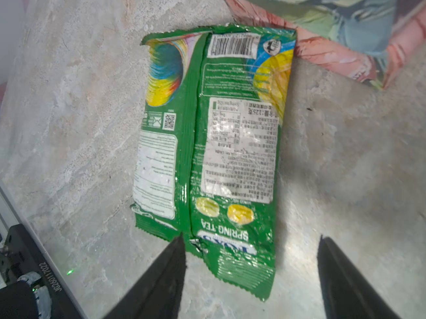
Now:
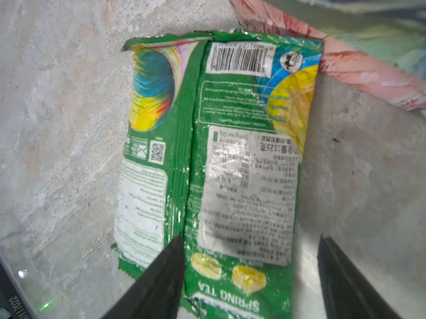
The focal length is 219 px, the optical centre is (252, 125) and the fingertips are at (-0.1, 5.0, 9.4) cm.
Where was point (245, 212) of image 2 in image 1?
[237, 162]
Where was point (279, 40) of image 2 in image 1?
[262, 31]
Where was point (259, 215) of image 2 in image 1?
[248, 164]
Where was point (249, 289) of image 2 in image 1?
[240, 222]
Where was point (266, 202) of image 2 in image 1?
[252, 154]
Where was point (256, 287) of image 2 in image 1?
[245, 221]
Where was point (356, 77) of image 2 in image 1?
[322, 58]
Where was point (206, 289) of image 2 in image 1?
[208, 226]
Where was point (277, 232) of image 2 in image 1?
[262, 177]
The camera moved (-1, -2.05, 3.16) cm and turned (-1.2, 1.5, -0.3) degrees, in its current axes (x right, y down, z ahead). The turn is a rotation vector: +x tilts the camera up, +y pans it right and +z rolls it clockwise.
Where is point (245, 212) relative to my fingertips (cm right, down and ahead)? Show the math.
Same point in image 1: (237, 162)
Lens distortion: small
Corrected for the turn = (237, 162) rotated by (1.2, -1.5, 0.3) degrees = (231, 157)
Parallax in y = 157 − 212 = -55 px
Pixels from centre = 157 − 125 = 32 px
Depth = (focal length × move down − pixels from centre × move ahead) ÷ parallax = (219 × (-2.05) − 32 × 3.16) ÷ (-55) = (-448.95 − 101.12) ÷ (-55) = -550.07 ÷ (-55) = 10.0 cm
Right of the camera ≈ -0.3 cm
Down from the camera ≈ 3.7 cm
Offset = (right, down, depth) − fingertips = (-0.3, 3.7, 10.0) − (-0.1, 5.0, 9.4) = (-0.2, -1.3, 0.6) cm
If I closed now, would that point be between the fingertips? maybe
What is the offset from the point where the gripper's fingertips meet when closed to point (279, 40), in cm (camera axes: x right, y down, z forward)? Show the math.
Same point in image 1: (262, 31)
Lens distortion: small
Corrected for the turn = (262, 31) rotated by (1.2, -1.5, 0.3) degrees = (257, 26)
Parallax in x = 257 − 279 = -22 px
Pixels from centre = 257 − 252 = 5 px
Depth = (focal length × move right − pixels from centre × move ahead) ÷ parallax = (219 × (-1) − 5 × 3.16) ÷ (-22) = (-219 − 15.8) ÷ (-22) = -234.8 ÷ (-22) = 10.7 cm
Right of the camera ≈ 1.3 cm
Down from the camera ≈ -3.9 cm
Offset = (right, down, depth) − fingertips = (1.3, -3.9, 10.7) − (-0.1, 5.0, 9.4) = (1.4, -8.9, 1.3) cm
If I closed now, would that point be between the fingertips? no
